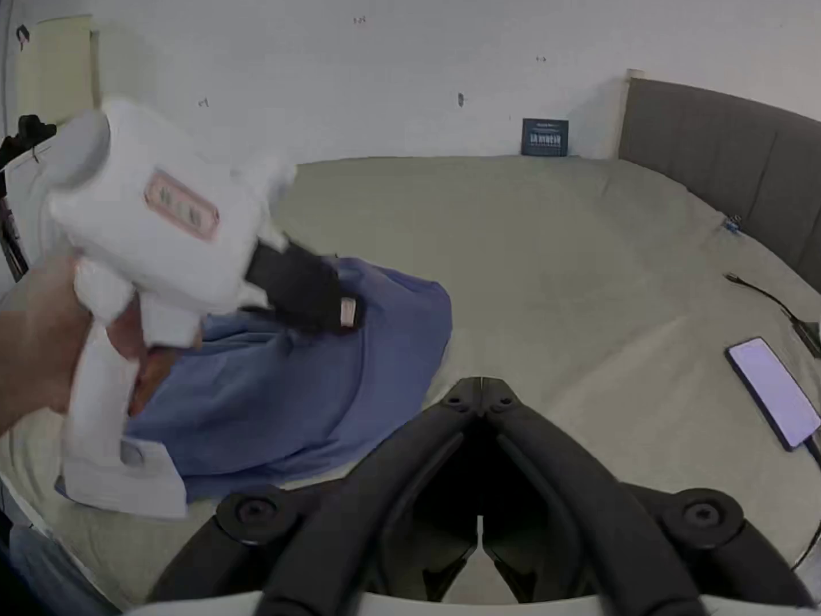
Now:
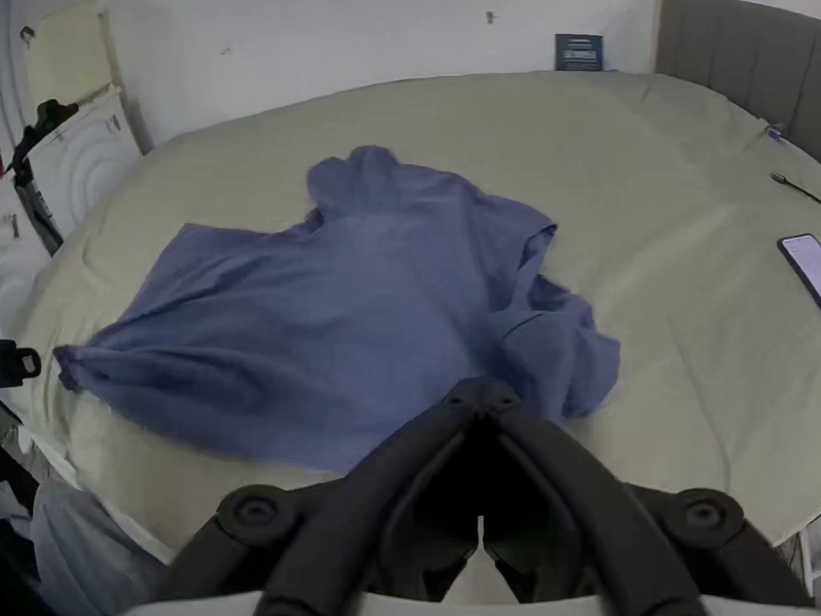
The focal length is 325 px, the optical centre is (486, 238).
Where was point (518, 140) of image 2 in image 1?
[476, 244]
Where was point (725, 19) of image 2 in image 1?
[688, 108]
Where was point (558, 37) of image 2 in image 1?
[525, 121]
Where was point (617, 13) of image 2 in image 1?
[584, 98]
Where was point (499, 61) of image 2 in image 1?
[466, 143]
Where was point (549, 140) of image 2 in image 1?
[505, 244]
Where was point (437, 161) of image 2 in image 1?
[394, 263]
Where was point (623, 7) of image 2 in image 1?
[590, 92]
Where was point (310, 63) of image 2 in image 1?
[282, 128]
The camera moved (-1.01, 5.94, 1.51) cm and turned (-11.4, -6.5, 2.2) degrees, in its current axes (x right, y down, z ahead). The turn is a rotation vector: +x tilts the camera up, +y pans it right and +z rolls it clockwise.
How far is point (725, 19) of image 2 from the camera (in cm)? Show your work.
Same point in image 1: (688, 108)
Lens distortion: too large to triangulate
Depth: about 55.8 cm
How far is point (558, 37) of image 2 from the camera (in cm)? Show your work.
Same point in image 1: (525, 121)
Lens distortion: too large to triangulate
Depth: about 96.7 cm
